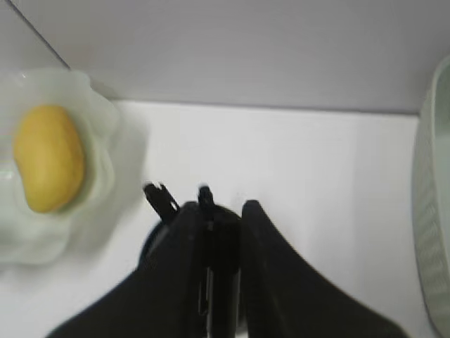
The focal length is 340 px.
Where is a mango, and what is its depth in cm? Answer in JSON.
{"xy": [49, 153], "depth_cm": 34.9}
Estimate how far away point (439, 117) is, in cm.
31.7
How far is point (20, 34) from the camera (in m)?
0.35
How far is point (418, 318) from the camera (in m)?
0.27
